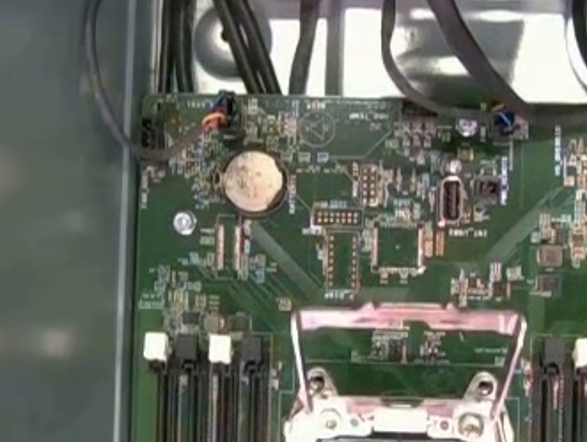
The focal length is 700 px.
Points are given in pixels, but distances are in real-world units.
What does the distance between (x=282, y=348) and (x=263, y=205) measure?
1.91 inches

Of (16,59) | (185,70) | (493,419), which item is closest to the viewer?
(16,59)

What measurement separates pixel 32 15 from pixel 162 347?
0.335 ft

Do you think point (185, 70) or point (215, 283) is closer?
point (215, 283)

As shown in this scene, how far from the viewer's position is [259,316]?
0.24m

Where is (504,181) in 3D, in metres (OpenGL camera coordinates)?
(0.071, 0.013, -0.231)

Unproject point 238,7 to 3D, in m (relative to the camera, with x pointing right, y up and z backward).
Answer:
(-0.019, 0.075, -0.254)

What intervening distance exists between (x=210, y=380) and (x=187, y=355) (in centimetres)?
1.7

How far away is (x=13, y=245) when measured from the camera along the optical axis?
17.3 centimetres

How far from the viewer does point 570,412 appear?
0.720 ft

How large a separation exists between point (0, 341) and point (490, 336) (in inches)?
5.74

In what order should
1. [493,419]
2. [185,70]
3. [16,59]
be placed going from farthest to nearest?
[185,70] → [493,419] → [16,59]

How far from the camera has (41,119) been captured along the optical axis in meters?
0.19

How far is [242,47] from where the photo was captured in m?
0.25

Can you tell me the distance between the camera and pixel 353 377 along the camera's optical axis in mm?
233

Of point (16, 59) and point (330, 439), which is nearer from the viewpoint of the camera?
point (16, 59)

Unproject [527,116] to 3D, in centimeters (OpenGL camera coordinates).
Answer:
(7.3, 3.3, -21.3)

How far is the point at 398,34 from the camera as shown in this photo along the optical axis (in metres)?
0.25

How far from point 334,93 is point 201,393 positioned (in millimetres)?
114

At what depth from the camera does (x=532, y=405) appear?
0.22 metres

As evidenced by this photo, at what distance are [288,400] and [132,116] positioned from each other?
0.356ft

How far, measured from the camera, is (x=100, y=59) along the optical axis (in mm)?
220

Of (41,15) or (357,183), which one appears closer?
(41,15)
